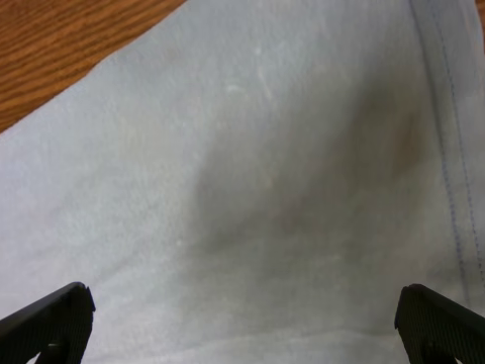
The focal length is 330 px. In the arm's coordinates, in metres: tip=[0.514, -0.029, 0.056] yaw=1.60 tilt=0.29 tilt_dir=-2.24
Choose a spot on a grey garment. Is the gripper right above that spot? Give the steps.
Grey garment: pixel (264, 176)
Spot straight below the gripper: (273, 226)
Gap right in the picture ≈ -0.005 m
Gap up in the picture ≈ 0.023 m
Picture right, in the arm's axes = (cos(yaw), sin(yaw)) = (cos(1.60), sin(1.60)) = (-0.029, 1.000)
Picture up, in the arm's axes = (-sin(yaw), cos(yaw)) = (-1.000, -0.029)
Move = gap right × picture right + gap up × picture up = -0.005 × (-0.029, 1.000) + 0.023 × (-1.000, -0.029) = (-0.023, -0.006) m
Goal = tip + move = (0.514, -0.029) + (-0.023, -0.006) = (0.491, -0.035) m
Distance to move = √((-0.023)² + (-0.006)²) = 0.024 m
Lined up (within 0.02 m)? 0.024 ≥ 0.02, so no
